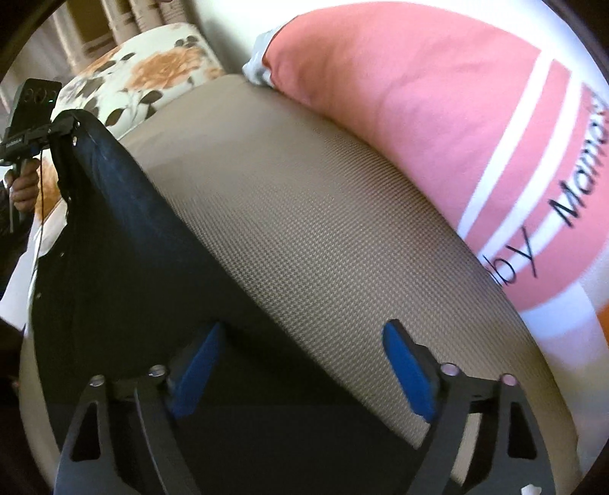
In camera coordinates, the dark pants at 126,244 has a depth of 14.6 centimetres.
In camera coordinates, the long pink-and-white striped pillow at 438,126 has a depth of 10.3 centimetres.
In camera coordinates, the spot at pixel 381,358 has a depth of 12.9 centimetres.
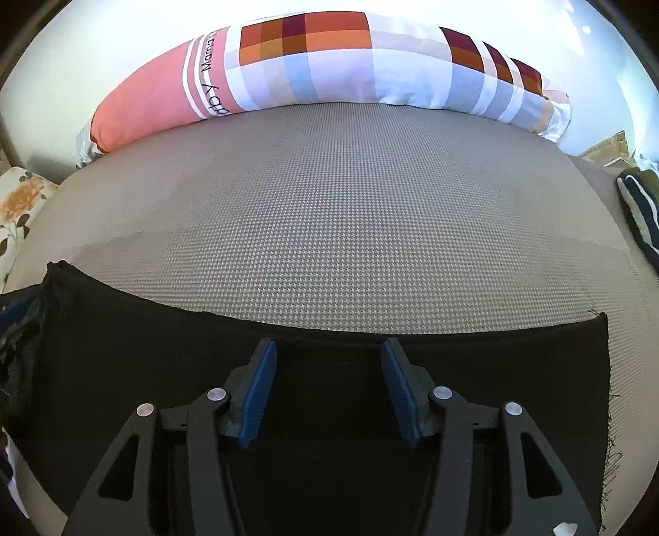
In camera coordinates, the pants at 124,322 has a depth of 13.8 centimetres.
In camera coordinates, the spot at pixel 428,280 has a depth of 15.2 centimetres.
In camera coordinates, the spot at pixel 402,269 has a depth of 15.8 centimetres.
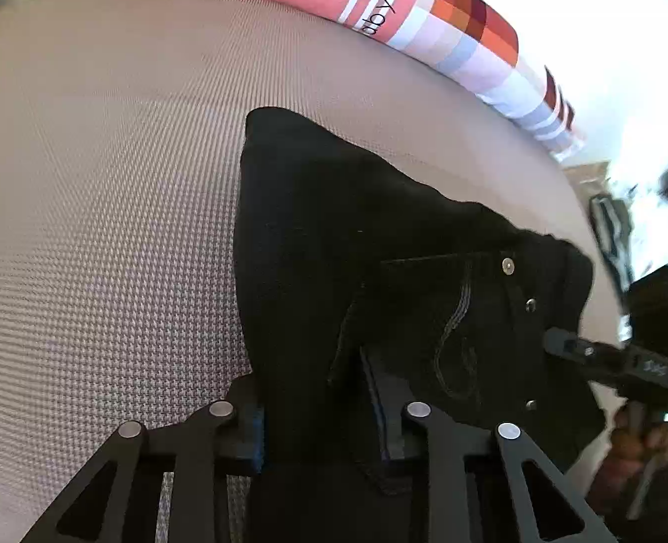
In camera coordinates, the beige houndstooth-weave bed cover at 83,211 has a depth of 10.7 centimetres.
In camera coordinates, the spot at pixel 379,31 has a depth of 30.7 centimetres.
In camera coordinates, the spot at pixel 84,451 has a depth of 7.4 centimetres.
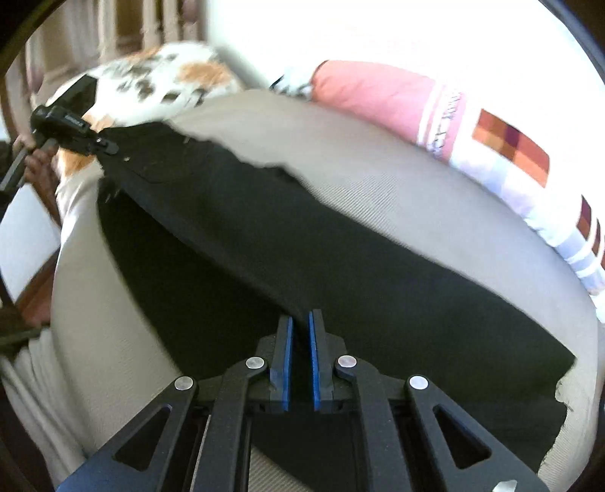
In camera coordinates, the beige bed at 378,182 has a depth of 30.6 centimetres.
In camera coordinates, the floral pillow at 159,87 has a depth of 42.1 centimetres.
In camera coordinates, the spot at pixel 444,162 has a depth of 37.0 centimetres.
